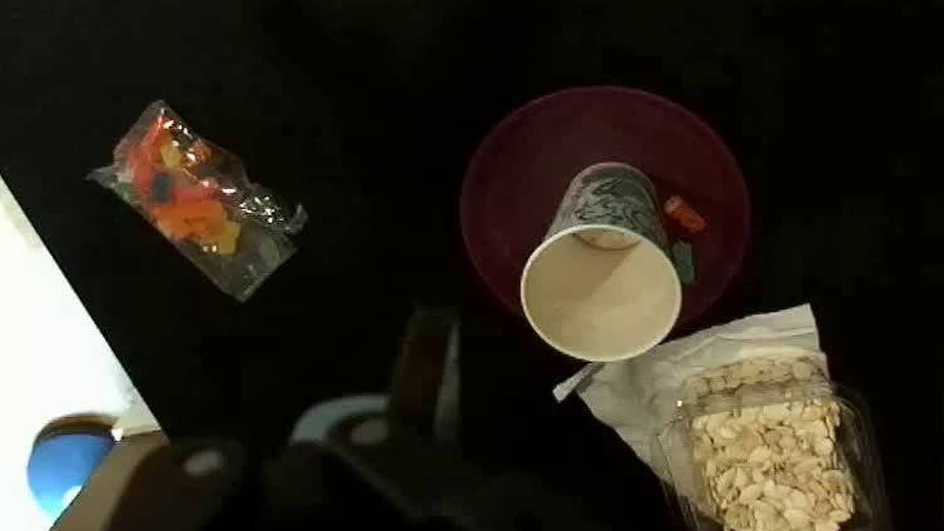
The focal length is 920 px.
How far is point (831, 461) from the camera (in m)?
0.652
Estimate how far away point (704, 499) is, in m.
0.688
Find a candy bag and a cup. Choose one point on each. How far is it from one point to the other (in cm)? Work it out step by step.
Candy bag: at (189, 194), depth ≈ 62.6 cm
Cup: at (607, 271), depth ≈ 59.1 cm
Gap across the image ≈ 28.6 cm
Depth gap = 62.6 − 59.1 = 3.5 cm
Total distance = √(gap across the image² + depth gap²) = √(28.6² + 3.5²) = 28.8 cm
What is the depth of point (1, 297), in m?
1.770
